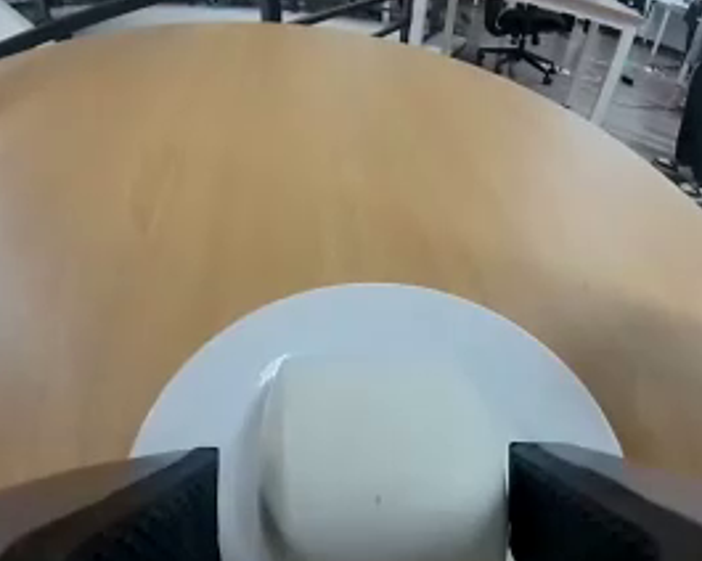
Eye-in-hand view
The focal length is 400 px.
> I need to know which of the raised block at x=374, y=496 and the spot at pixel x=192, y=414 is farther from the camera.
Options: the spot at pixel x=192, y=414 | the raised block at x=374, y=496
the spot at pixel x=192, y=414
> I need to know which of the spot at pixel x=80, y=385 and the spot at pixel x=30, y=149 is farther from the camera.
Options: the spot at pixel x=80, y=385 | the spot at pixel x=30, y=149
the spot at pixel x=30, y=149
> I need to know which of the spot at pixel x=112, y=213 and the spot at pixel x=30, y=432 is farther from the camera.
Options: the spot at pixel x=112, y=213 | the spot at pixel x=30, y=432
the spot at pixel x=112, y=213
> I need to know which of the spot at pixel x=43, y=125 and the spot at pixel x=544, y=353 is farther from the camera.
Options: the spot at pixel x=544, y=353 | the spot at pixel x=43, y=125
the spot at pixel x=43, y=125
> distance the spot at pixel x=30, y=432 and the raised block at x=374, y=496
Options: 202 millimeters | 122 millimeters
122 millimeters
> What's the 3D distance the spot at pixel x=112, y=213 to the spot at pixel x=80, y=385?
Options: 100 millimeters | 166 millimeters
100 millimeters
